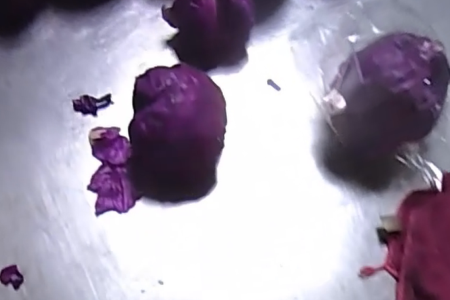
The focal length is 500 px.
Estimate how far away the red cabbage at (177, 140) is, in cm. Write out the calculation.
Endpoints: (179, 63), (179, 201)
Real size ≈ 15.4 cm
Size in the image = 201 − 63 = 138 px
Distance = focal length × real size / size in the image = 500 × 15.4 / 138 = 55.8 cm
